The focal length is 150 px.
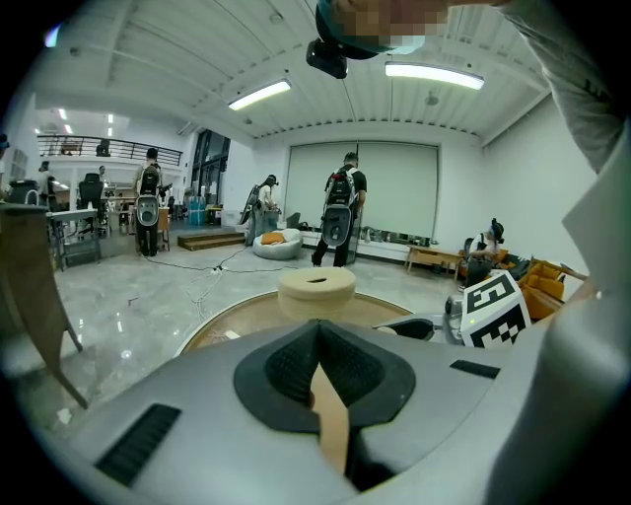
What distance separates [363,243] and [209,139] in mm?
8117

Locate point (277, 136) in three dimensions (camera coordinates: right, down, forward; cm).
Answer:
(-105.1, -309.1, 350.1)

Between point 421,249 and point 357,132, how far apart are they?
9.160 ft

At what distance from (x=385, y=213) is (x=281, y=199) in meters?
2.66

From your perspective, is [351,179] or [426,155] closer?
[351,179]

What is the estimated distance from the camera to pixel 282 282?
343 millimetres

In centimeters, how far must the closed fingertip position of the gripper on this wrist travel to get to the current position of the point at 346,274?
31.7

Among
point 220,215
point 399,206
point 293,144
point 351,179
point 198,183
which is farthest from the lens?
point 198,183

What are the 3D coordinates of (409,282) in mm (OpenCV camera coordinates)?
(1389, 514, 1954)

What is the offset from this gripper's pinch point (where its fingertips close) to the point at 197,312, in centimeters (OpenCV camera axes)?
(-90.5, 43.8, 79.8)

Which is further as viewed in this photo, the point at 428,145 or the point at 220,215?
the point at 220,215

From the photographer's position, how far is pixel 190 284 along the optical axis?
126.6cm

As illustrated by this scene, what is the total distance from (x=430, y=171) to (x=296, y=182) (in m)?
3.23

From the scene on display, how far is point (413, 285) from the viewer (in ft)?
6.08

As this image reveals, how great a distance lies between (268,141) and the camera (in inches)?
144.80

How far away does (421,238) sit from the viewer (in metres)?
2.83

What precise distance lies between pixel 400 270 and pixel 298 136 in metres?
3.94

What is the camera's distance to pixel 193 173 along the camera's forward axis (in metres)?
5.88

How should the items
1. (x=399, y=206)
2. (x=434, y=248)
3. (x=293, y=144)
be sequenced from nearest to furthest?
1. (x=434, y=248)
2. (x=399, y=206)
3. (x=293, y=144)

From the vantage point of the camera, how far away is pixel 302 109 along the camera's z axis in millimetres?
2472

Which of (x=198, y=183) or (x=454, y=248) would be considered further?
(x=198, y=183)

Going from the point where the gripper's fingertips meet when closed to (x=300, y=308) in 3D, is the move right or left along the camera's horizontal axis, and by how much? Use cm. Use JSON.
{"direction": "left", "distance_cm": 4.3}

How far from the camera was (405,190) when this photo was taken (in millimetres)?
2812

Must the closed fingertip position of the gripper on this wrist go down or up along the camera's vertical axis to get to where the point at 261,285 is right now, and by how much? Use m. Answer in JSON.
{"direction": "down", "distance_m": 0.352}

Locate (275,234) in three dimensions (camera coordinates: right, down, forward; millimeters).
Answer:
(-769, -263, 2806)

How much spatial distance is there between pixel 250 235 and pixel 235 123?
2.95 meters

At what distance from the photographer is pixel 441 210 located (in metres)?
2.45
